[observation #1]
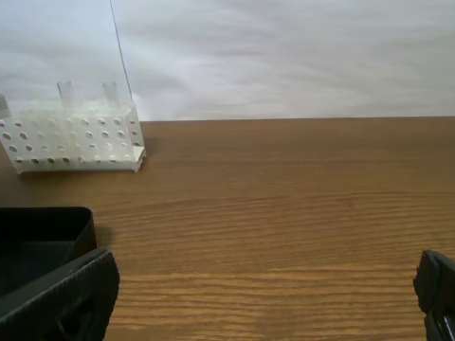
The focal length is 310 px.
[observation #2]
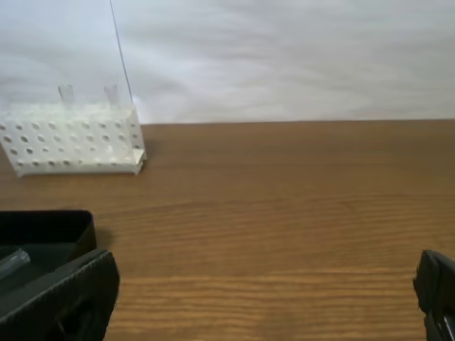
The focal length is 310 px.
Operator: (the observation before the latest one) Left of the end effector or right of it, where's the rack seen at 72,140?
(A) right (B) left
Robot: B
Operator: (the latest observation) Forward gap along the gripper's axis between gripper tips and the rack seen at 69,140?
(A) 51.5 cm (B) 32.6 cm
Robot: B
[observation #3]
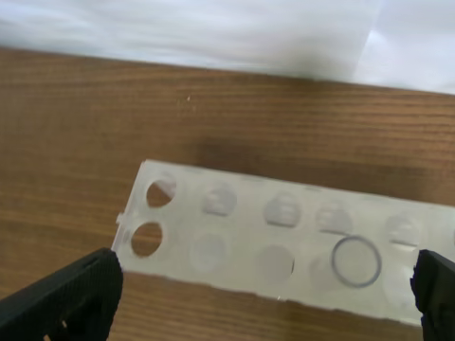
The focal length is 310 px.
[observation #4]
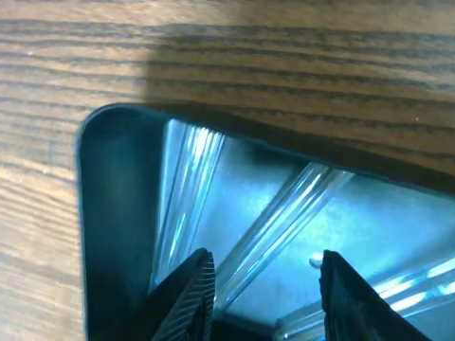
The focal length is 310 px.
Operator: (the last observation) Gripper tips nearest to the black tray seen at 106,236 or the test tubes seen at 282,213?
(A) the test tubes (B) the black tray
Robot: A
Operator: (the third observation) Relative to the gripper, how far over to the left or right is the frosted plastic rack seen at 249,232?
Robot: left 0.9 cm
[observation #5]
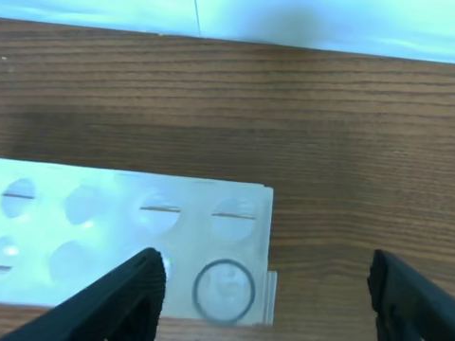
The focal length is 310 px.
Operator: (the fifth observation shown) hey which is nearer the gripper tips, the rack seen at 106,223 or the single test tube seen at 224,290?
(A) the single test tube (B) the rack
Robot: A
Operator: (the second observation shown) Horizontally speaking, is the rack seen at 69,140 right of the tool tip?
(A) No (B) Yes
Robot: A
